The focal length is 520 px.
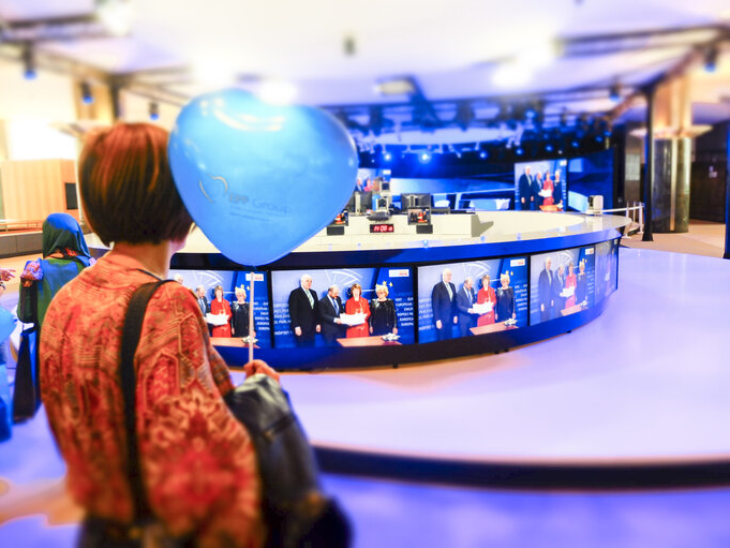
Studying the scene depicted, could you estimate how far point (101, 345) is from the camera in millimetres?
678

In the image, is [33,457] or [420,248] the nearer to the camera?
[33,457]

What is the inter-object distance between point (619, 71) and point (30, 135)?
1002 cm

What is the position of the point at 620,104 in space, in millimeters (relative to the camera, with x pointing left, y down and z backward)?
(-6067, -4027, -12311)

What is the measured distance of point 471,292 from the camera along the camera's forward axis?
11.2 ft

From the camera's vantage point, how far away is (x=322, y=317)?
3.23 m

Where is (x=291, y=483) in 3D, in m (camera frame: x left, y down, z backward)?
(0.10, 0.28, -0.68)

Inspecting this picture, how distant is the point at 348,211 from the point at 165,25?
418cm

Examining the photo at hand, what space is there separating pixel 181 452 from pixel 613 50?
9.34 metres

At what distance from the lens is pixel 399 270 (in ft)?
10.6

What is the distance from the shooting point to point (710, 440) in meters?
2.23

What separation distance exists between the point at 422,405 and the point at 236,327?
1.33 metres

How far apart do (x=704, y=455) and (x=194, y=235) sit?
5910 millimetres

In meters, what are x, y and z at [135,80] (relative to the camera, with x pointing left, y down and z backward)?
(2.64, -2.22, -5.95)

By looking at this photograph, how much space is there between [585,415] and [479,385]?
0.62 meters

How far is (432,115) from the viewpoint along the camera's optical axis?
46.9 feet

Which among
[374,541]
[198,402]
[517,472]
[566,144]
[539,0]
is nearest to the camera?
[198,402]

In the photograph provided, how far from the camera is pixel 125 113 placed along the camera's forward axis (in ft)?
17.4

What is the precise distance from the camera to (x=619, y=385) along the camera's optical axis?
2935mm

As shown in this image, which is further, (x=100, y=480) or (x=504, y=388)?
(x=504, y=388)

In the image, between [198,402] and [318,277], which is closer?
[198,402]

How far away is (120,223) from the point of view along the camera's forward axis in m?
0.74

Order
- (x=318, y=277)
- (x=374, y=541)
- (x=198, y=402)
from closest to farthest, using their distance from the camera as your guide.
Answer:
(x=198, y=402)
(x=374, y=541)
(x=318, y=277)
